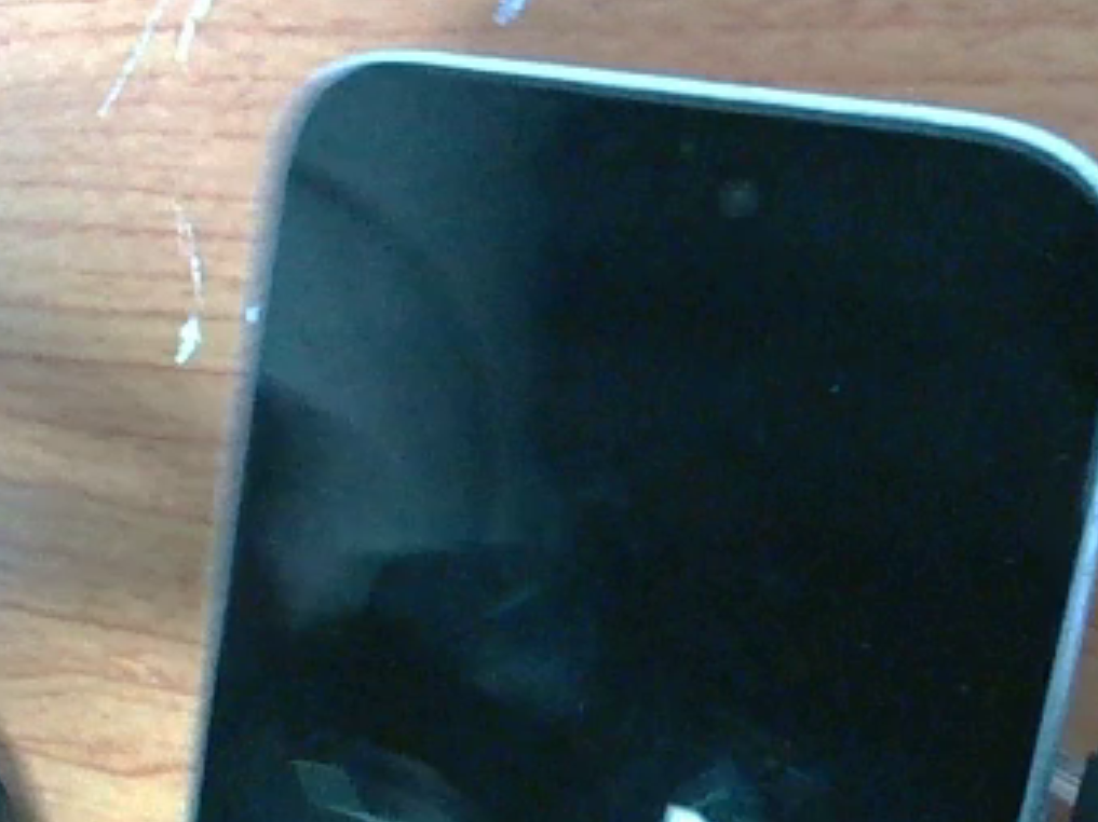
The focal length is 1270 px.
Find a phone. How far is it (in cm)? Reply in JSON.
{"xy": [678, 441], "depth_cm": 10.2}
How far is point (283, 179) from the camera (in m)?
0.114
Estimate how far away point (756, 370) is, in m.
0.099
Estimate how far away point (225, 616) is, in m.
0.122
